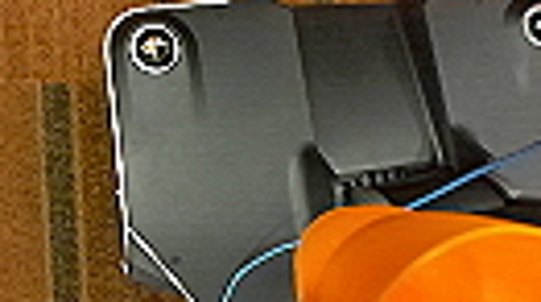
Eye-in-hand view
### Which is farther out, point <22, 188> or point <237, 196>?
point <22, 188>

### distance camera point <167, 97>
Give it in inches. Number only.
16.0

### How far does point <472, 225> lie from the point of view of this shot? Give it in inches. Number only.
4.5

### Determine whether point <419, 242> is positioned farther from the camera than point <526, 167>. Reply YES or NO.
NO

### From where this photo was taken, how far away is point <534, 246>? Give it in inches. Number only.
4.9

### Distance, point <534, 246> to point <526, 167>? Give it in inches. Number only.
19.2

